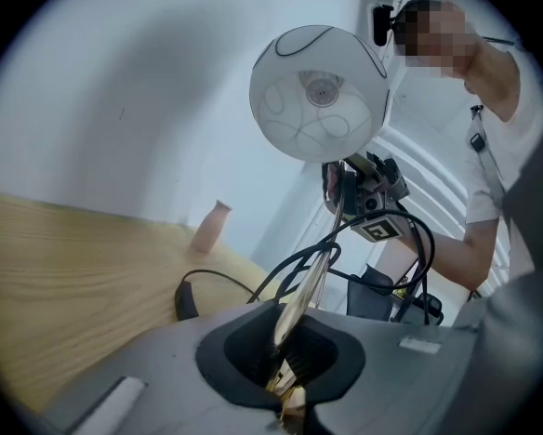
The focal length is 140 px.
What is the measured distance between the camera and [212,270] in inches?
11.32

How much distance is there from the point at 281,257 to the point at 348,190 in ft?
3.385

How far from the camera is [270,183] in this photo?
87.0 centimetres

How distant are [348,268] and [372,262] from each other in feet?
0.894

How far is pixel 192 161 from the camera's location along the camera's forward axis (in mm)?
316

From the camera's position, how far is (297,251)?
115.7 cm

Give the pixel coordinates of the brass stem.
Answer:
(308, 284)

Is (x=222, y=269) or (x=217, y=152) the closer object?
(x=222, y=269)

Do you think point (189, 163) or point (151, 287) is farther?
point (189, 163)

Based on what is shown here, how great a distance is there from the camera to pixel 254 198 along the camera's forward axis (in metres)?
0.775

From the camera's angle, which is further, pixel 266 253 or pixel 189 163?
pixel 266 253

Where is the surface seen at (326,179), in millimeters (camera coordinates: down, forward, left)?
(-59, 208, -86)

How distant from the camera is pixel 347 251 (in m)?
1.263

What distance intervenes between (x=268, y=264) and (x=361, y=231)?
1158 mm

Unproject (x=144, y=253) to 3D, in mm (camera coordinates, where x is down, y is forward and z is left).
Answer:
(61, 189, 222)

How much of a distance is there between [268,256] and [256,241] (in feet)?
0.692

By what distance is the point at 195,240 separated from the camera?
32.0 centimetres

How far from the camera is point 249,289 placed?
306 mm
